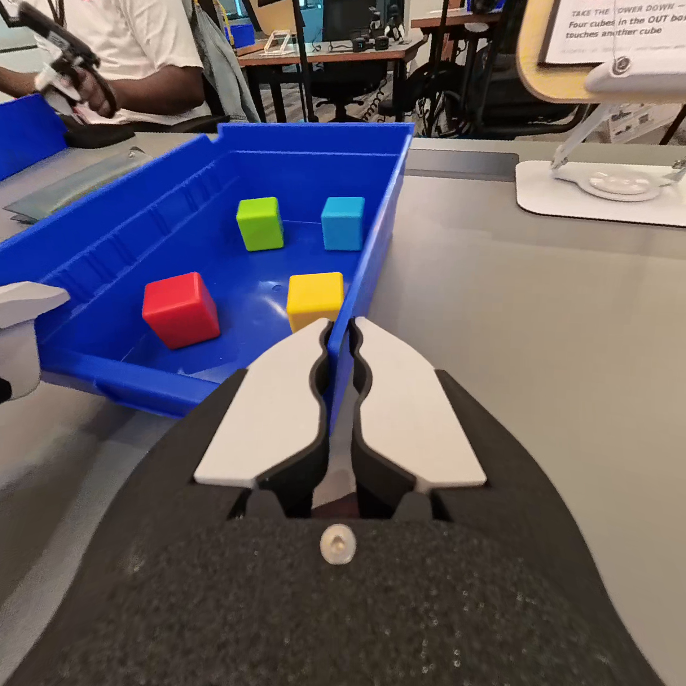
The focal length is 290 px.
Camera-to-surface at (618, 32) range, in cm? Return JSON.
=> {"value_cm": 23.3}
From this vantage point, how far off is the surface at (303, 271), in cm? Return JSON.
=> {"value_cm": 30.1}
Depth of the surface at (161, 354) from the viewer, in cm? Return JSON.
=> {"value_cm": 23.9}
Need the farther of the surface at (201, 139) and the surface at (118, 414) from the camera. Return JSON.
=> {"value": "surface at (201, 139)"}
what is distance of the surface at (375, 174) to the camera
Measure in cm. Return JSON.
=> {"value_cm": 30.4}
I'm wondering how far the surface at (618, 32) is from the surface at (118, 414). Measure in cm. Return JSON.
=> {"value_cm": 48.7}
